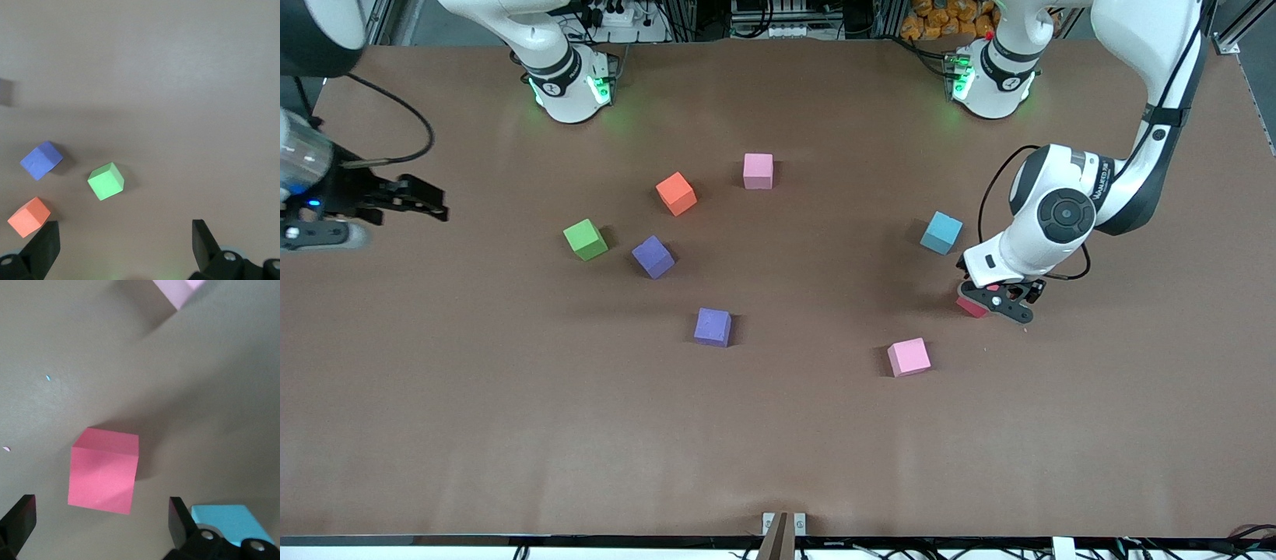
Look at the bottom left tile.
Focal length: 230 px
<question>Across, is the red block at (103, 469) bigger than 10 cm?</question>
<answer>No</answer>
<question>What depth would a depth sensor at the camera report for the red block at (103, 469)?</question>
<answer>19.9 cm</answer>
